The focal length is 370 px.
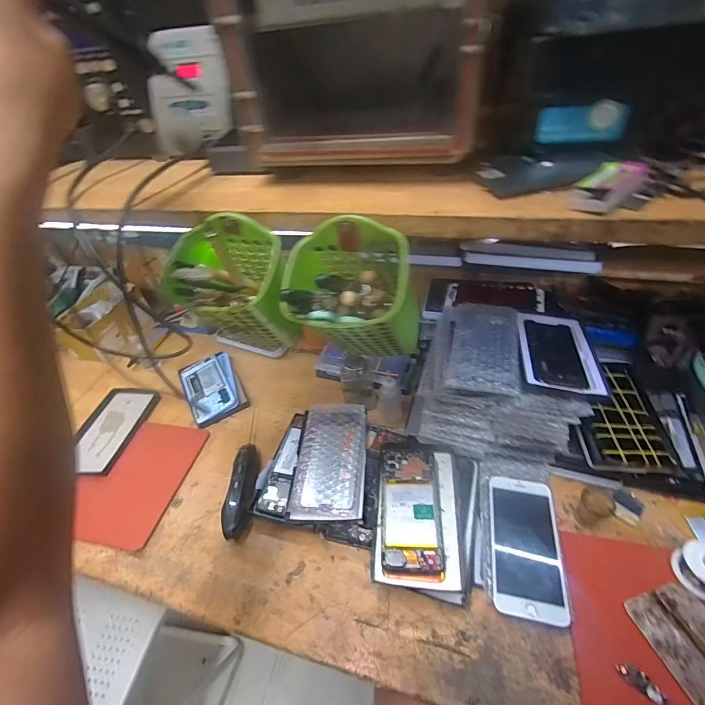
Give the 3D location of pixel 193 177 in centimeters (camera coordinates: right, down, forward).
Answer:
(-17.4, -19.2, 40.1)

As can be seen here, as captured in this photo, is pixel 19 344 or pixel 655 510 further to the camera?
pixel 655 510

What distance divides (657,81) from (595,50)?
2.05 inches

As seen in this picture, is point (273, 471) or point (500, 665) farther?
point (273, 471)

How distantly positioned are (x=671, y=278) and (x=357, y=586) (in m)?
0.604

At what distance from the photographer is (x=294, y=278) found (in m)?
0.323

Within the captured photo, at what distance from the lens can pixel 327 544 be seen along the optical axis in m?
0.487

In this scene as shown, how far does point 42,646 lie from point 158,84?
20.48 inches

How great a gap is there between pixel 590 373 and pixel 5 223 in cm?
56.1

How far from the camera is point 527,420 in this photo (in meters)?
0.472

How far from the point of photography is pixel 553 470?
520mm

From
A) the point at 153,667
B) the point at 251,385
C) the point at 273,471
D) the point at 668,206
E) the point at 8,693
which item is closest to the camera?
the point at 8,693

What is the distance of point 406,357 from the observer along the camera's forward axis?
0.707 metres

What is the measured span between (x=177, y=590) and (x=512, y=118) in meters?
0.635

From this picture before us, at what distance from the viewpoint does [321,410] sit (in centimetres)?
58.1

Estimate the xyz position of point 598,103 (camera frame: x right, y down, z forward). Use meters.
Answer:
(0.196, -0.199, 0.292)

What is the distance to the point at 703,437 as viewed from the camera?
50.3cm

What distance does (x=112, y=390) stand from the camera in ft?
2.407

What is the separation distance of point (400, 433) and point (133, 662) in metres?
0.611

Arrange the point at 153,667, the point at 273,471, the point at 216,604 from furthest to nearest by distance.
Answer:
the point at 153,667 > the point at 273,471 > the point at 216,604

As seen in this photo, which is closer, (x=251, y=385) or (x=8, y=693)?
(x=8, y=693)

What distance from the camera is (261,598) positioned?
446mm

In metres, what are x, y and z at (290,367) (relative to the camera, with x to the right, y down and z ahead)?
(-0.125, 0.031, 0.744)
